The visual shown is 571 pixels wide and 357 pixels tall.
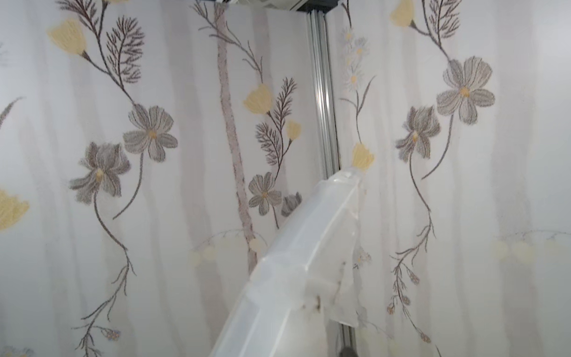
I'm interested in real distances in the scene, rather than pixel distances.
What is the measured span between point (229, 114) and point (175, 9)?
23.5 centimetres

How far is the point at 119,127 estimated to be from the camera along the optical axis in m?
0.641

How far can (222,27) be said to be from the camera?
2.477 ft

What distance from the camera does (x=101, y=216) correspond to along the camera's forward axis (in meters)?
0.620

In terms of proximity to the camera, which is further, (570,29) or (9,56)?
(9,56)

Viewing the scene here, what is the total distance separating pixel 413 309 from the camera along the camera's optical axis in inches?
28.39

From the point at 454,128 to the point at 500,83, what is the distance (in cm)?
9.8

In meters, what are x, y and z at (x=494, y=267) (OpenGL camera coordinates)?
(0.377, -0.150, -0.566)

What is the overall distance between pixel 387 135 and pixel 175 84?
1.598ft

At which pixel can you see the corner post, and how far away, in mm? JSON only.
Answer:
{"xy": [323, 90], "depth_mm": 874}

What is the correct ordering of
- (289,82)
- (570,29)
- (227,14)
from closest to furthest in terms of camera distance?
(570,29)
(227,14)
(289,82)

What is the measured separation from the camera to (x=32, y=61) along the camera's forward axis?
1.891 ft

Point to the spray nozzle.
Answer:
(288, 307)

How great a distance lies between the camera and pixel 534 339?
0.523 m

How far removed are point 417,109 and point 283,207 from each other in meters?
0.378

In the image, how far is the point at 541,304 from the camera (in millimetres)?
511

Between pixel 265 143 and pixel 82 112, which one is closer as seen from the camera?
pixel 82 112

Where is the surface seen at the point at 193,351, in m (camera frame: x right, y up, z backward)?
(-0.210, -0.368, -0.700)

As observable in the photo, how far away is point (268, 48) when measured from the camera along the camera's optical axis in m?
0.812
